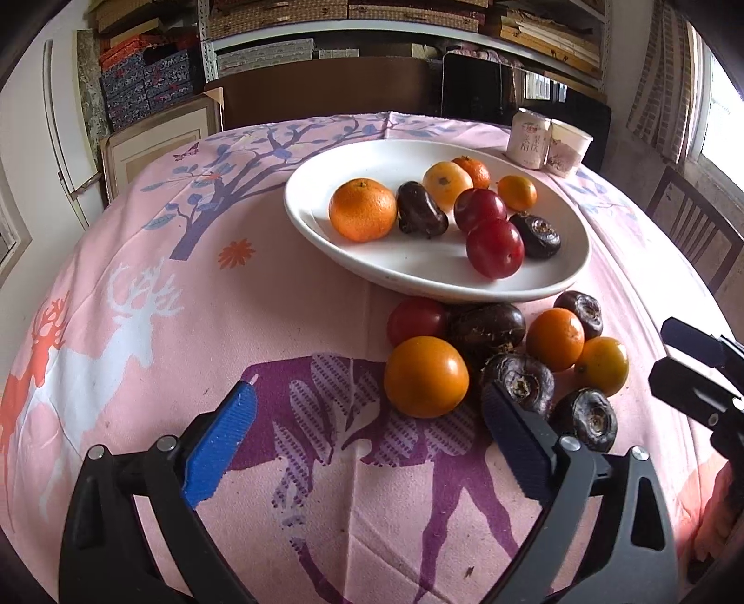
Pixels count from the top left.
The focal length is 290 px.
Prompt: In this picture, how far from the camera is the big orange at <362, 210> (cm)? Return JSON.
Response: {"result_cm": 17.3}

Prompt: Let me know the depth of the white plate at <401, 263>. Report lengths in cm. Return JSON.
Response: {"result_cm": 18.6}

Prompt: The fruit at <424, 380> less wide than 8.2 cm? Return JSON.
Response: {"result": true}

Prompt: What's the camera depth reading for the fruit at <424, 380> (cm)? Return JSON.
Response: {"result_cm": 11.0}

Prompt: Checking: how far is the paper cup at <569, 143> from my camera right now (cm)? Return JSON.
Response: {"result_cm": 29.7}

